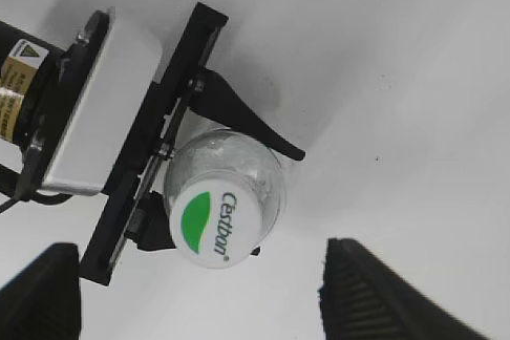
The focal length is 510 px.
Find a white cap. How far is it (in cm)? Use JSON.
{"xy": [214, 216], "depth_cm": 17.1}
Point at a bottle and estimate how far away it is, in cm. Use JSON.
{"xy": [224, 179], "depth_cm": 17.4}
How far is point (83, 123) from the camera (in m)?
0.189
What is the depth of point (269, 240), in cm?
34.3
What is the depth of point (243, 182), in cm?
17.7
